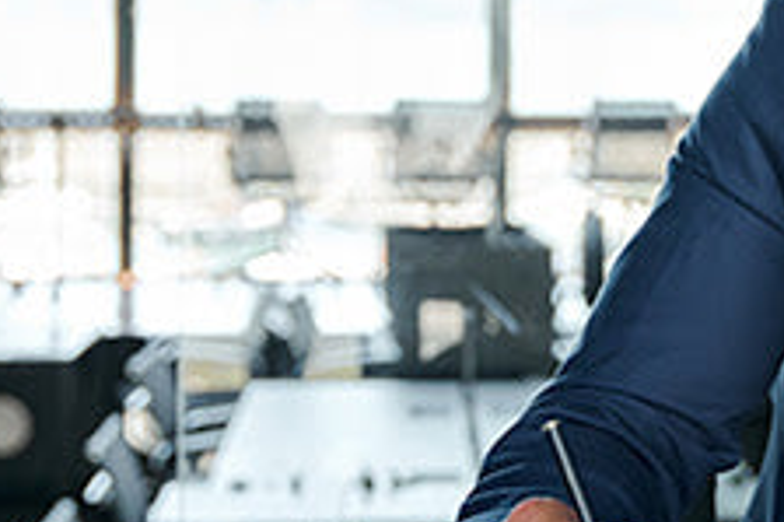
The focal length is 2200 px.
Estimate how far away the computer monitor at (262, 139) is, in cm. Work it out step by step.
Edge pixels: (262, 100), (262, 187)
Actual span ≈ 17.1 cm
Span in pixels = 187 - 100 = 87 px
Distance = focal length × actual span / span in pixels = 2200 × 17.1 / 87 = 432.4 cm
